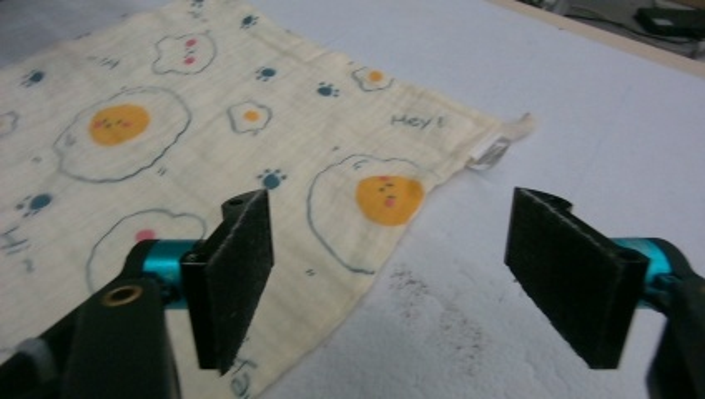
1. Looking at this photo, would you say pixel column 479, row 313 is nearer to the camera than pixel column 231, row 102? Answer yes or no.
yes
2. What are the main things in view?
A patterned cloth, a white surface, and black gripper jaws
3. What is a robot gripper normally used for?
It is used to grasp, hold and move objects.
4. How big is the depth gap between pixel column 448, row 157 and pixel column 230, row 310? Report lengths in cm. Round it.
14 cm
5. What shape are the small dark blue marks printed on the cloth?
Paw prints
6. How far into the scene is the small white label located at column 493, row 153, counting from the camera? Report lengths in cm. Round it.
22 cm
